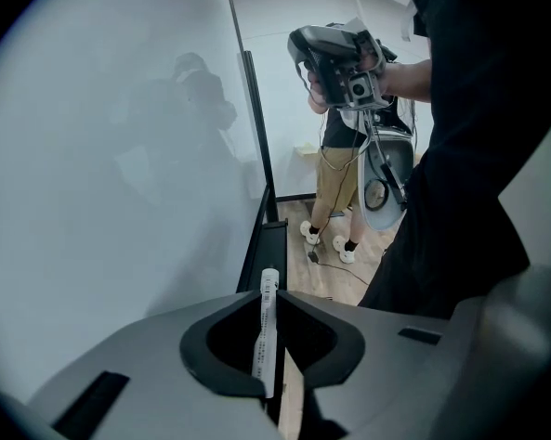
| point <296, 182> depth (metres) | 1.9 |
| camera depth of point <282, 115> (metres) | 1.4 |
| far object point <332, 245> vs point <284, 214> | point <284, 214> |
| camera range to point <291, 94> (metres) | 1.2 |
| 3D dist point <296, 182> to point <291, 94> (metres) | 1.1 |
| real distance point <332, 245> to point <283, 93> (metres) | 1.7 |
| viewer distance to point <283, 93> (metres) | 1.2 |
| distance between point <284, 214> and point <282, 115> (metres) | 1.2 |
